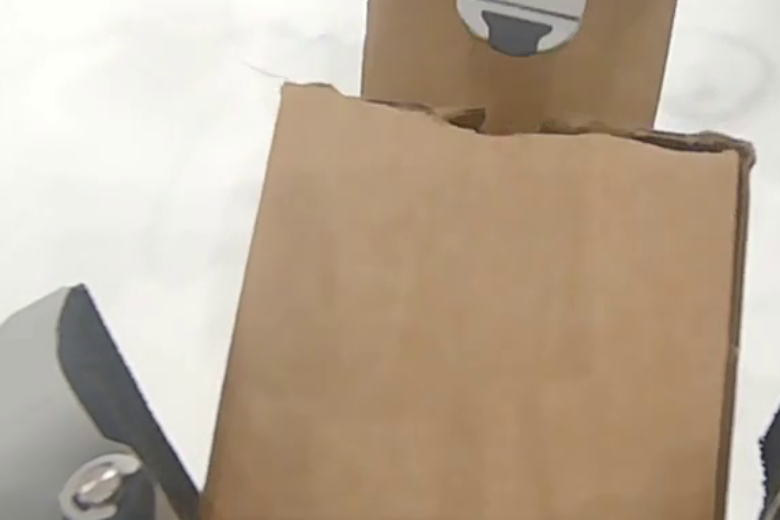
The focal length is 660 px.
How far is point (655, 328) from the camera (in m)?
0.11
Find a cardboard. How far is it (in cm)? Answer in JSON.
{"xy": [478, 387], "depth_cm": 10.2}
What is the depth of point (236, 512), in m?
0.10
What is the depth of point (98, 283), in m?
0.21
